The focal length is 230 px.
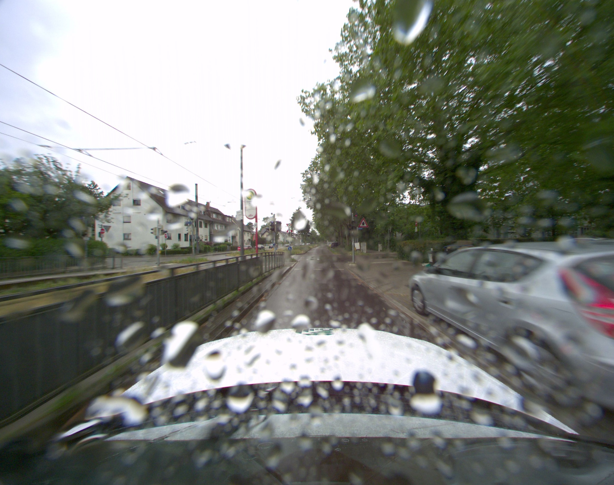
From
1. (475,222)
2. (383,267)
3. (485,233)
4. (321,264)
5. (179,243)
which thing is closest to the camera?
(383,267)

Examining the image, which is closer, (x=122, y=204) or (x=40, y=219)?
(x=40, y=219)

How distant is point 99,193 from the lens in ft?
68.2

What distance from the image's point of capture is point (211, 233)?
52405mm

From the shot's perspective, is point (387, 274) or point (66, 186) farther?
point (66, 186)

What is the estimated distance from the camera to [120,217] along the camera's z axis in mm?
36702

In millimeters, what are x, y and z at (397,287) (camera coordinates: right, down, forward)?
(2782, 1486, 7448)

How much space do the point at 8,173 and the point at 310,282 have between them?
24.0 m

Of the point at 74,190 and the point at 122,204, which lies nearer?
the point at 74,190

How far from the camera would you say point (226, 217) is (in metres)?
62.9

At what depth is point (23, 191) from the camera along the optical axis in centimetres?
1553

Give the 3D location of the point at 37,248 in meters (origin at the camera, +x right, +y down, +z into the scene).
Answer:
(-18.59, 0.49, 15.58)

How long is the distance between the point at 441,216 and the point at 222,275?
42.6ft

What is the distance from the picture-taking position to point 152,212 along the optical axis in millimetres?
36536

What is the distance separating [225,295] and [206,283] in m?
1.10

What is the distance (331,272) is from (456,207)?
7.93m

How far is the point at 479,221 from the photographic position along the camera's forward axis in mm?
31255

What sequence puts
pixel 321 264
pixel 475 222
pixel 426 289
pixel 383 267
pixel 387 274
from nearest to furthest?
pixel 426 289
pixel 387 274
pixel 383 267
pixel 321 264
pixel 475 222

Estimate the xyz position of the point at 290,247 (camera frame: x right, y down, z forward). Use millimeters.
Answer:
(-2872, 852, 31977)

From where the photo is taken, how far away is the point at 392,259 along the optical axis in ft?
60.0

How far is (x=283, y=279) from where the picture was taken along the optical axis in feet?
31.3

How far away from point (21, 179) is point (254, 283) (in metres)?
20.7

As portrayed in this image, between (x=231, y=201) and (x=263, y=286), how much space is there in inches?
1272
